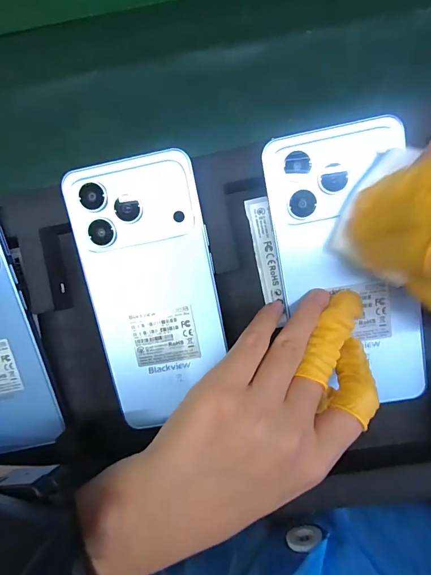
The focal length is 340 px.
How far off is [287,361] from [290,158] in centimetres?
10.7

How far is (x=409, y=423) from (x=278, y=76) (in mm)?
261

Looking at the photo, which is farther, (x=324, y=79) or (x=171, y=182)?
(x=324, y=79)

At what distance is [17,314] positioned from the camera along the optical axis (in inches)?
8.23

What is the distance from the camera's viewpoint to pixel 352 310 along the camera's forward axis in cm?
18.5

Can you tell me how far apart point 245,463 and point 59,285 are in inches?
6.19

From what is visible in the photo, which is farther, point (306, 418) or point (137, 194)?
point (137, 194)

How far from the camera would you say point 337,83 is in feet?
0.816

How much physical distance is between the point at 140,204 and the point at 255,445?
13.7 centimetres

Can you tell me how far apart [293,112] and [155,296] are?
0.570 feet

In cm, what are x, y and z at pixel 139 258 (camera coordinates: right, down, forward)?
(-4.5, -1.7, 20.0)

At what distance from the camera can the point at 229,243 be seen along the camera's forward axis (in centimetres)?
20.1

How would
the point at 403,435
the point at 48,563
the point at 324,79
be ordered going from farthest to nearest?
the point at 324,79 > the point at 403,435 > the point at 48,563

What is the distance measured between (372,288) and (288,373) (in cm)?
7.7

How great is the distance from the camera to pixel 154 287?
0.203m

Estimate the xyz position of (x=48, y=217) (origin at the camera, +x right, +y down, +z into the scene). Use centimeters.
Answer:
(-10.7, -4.5, 21.6)

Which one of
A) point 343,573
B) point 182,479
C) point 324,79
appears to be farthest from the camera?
point 324,79

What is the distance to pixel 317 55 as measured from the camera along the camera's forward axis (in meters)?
0.251

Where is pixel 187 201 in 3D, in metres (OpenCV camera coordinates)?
(-0.016, -0.049, 0.191)

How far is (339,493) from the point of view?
0.204m

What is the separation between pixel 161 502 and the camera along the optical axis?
0.141 m

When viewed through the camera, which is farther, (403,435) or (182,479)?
(403,435)

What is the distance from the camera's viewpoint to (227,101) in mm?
261
